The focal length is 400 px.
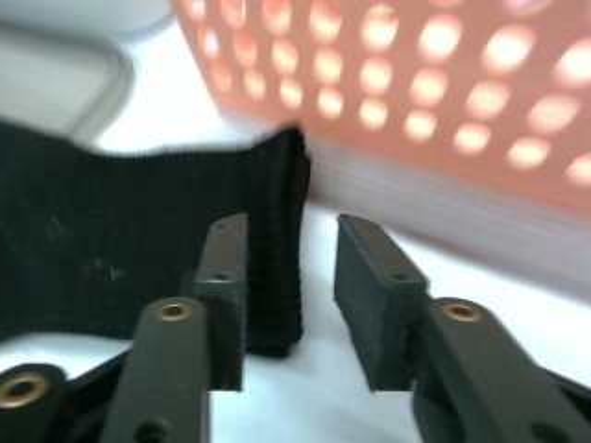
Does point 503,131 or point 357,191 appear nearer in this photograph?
point 503,131

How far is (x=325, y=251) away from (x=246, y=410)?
0.169ft

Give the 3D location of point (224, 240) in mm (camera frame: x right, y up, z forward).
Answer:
(-16, -4, 87)

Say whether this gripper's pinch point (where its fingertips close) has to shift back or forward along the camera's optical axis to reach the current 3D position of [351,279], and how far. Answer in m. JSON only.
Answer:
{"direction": "back", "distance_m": 0.023}

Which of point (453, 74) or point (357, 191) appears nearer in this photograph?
point (453, 74)

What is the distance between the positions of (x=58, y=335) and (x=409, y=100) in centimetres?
12.4

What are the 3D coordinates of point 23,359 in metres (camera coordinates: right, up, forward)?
(-0.079, -0.040, 0.109)

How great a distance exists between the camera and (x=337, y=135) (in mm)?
149

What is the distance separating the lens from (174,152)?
151mm

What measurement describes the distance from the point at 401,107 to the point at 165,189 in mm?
82

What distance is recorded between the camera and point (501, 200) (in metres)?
0.136

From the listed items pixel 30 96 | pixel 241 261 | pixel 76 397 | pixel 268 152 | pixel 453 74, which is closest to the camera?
pixel 76 397

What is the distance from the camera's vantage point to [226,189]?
0.434 feet

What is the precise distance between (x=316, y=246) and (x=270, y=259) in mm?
23

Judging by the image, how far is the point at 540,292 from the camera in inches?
4.78

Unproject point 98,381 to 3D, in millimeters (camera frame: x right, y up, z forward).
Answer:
(-31, -25, 60)

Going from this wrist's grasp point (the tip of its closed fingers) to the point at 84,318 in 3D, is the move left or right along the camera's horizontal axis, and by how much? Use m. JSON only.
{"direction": "left", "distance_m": 0.057}

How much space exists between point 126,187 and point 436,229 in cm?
10.9

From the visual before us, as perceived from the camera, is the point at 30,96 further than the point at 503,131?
Yes

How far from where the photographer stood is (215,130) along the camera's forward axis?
167mm

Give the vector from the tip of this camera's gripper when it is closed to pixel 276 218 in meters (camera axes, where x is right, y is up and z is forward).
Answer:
(-0.004, 0.007, 0.002)

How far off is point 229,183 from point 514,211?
0.092 meters

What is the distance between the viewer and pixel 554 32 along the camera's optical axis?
8.8 centimetres

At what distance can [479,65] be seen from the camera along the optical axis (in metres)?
0.101

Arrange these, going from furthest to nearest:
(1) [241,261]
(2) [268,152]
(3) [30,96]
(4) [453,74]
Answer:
(3) [30,96] > (2) [268,152] > (4) [453,74] > (1) [241,261]

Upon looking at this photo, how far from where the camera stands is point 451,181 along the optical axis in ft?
0.463

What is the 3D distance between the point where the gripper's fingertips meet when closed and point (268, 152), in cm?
3.8
